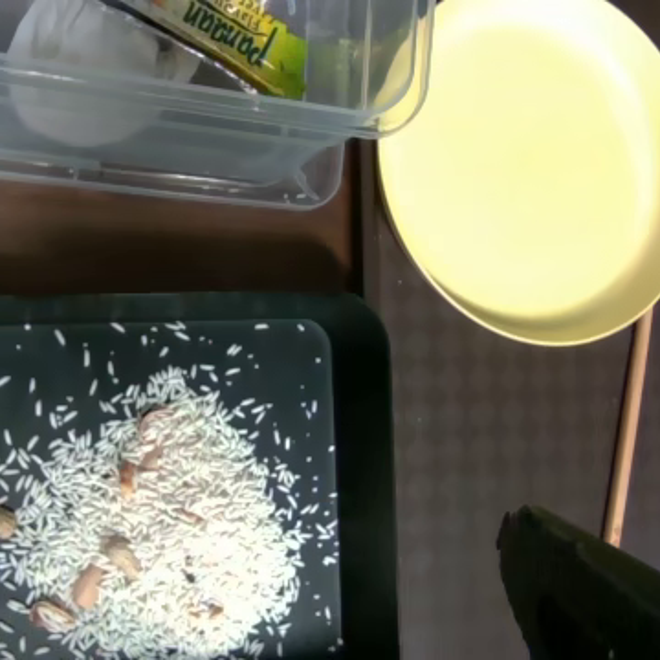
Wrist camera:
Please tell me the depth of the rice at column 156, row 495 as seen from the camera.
10 inches
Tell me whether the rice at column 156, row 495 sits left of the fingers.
Yes
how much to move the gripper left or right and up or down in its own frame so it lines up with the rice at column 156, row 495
1 inch to the left, 4 inches down
